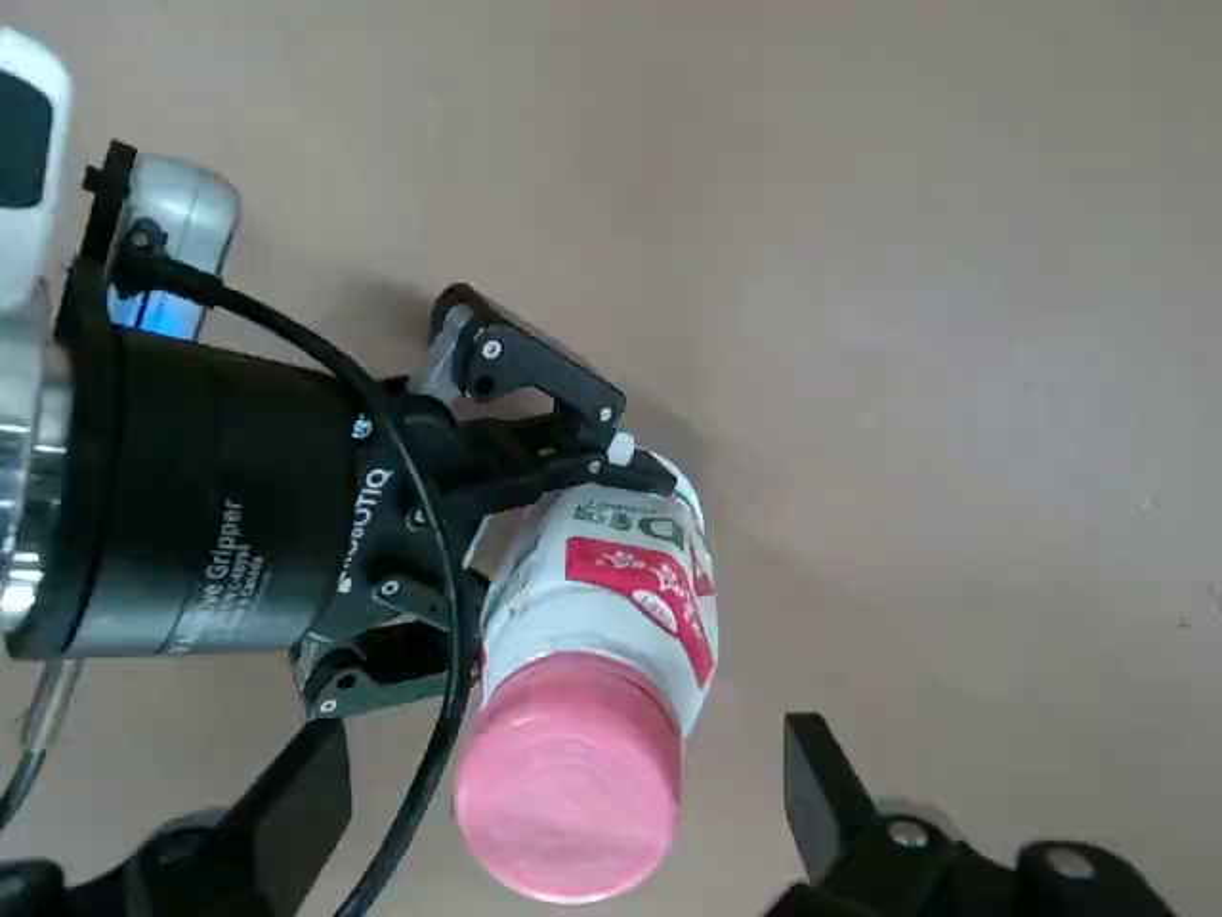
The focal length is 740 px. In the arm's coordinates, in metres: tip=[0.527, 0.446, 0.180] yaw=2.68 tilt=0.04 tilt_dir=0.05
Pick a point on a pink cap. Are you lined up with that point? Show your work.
Pink cap: at (571, 784)
Going straight down, the gripper lands at: (573, 720)
Offset right in the image: about 0.002 m
Offset up in the image: about 0.003 m
Image right, in the arm's axes = (cos(yaw), sin(yaw)) = (cos(2.68), sin(2.68)) = (-0.895, 0.445)
Image up, in the arm's axes = (-sin(yaw), cos(yaw)) = (-0.445, -0.895)
Move = offset right * image right + offset up * image up = 0.002 * (-0.895, 0.445) + 0.003 * (-0.445, -0.895) = (-0.003, -0.002) m
Target = tip + move = (0.527, 0.446) + (-0.003, -0.002) = (0.524, 0.444) m
Length of the move = sqrt((-0.003)^2 + (-0.002)^2) = 0.004 m
Lined up (within 0.02 m)? 0.004 < 0.02, so yes
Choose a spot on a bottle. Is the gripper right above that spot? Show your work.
Bottle: at (606, 583)
Going straight down, the gripper lands at: (573, 720)
Offset right in the image: about 0.006 m
Offset up in the image: about 0.025 m
Image right, in the arm's axes = (cos(yaw), sin(yaw)) = (cos(2.68), sin(2.68)) = (-0.895, 0.445)
Image up, in the arm's axes = (-sin(yaw), cos(yaw)) = (-0.445, -0.895)
Move = offset right * image right + offset up * image up = 0.006 * (-0.895, 0.445) + 0.025 * (-0.445, -0.895) = (-0.016, -0.020) m
Target = tip + move = (0.527, 0.446) + (-0.016, -0.020) = (0.511, 0.426) m
Length of the move = sqrt((-0.016)^2 + (-0.020)^2) = 0.026 m
Lined up (within 0.02 m)? 0.026 >= 0.02, so no
